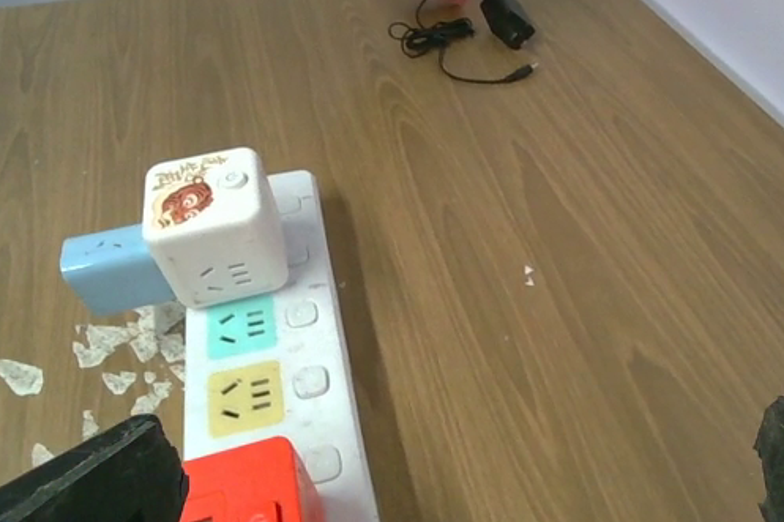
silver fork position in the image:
Silver fork not found.
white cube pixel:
(215, 223)
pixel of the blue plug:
(108, 268)
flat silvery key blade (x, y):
Not in this picture.
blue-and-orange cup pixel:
Not in this picture.
